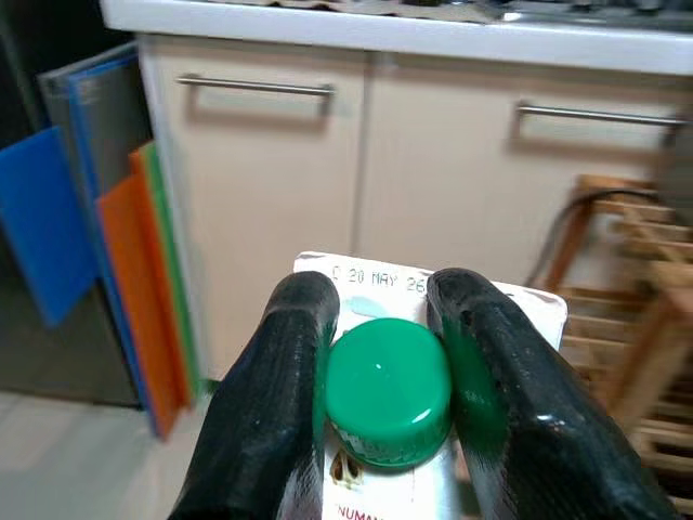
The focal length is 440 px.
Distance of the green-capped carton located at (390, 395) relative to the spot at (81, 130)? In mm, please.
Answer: About 585 mm, straight-line.
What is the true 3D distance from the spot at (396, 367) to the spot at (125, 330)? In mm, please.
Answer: My estimate is 736 mm.
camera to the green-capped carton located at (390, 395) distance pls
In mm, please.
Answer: Estimated at 79 mm.
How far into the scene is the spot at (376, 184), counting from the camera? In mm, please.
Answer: It's 617 mm away.
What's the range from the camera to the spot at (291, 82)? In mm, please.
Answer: I'd say 555 mm.
